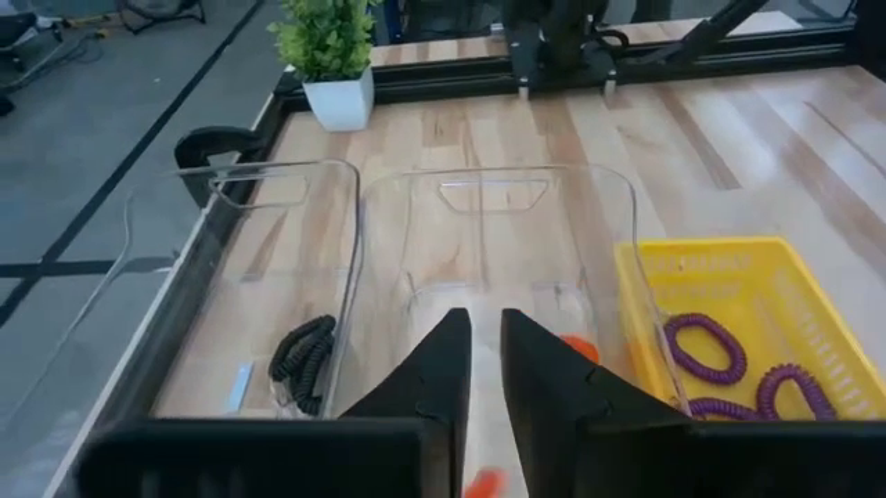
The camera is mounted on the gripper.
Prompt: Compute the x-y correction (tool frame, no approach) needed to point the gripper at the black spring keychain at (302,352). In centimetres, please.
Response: left by 11.3 cm, then down by 11.9 cm

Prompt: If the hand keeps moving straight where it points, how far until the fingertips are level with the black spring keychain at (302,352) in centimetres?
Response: around 17.8 cm

